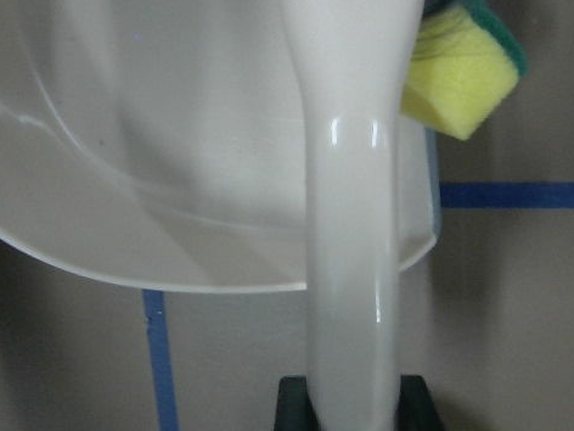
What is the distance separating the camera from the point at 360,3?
0.424 feet

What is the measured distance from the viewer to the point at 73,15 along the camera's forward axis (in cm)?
21.6

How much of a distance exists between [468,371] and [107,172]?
0.548 feet

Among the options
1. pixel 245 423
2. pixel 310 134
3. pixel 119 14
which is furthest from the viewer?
pixel 245 423

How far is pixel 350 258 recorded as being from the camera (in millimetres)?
137

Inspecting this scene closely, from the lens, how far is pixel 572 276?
0.209 metres

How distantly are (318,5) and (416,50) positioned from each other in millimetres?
45

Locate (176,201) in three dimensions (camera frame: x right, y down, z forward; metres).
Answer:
(-0.044, -0.006, 0.227)

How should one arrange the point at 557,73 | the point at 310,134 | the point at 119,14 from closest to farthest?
1. the point at 310,134
2. the point at 557,73
3. the point at 119,14

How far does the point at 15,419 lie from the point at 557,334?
0.260 metres

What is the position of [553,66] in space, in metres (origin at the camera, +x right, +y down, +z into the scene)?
(0.093, -0.052, 0.189)

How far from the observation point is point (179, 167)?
8.80 inches

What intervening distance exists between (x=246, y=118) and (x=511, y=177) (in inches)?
3.98

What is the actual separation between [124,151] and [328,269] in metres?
0.121

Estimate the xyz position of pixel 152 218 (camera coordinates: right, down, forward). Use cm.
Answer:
(-5.3, 0.1, 22.4)

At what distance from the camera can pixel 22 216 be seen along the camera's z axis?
0.623ft

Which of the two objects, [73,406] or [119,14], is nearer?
[119,14]

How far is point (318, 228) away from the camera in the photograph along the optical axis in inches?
5.49

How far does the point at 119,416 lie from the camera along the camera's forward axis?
0.904ft

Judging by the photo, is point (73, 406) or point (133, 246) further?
point (73, 406)

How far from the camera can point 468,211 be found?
0.210m

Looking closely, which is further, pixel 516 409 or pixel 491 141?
pixel 516 409

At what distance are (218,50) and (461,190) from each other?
0.343 feet
